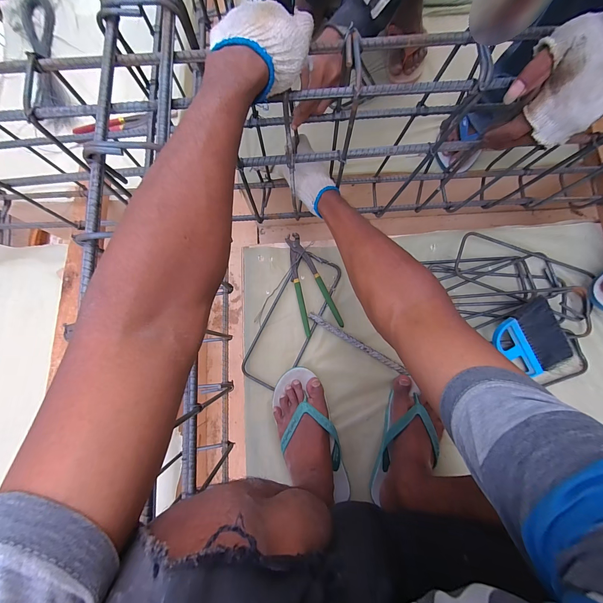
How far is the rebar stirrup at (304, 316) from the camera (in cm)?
58.3
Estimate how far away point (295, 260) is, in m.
0.573
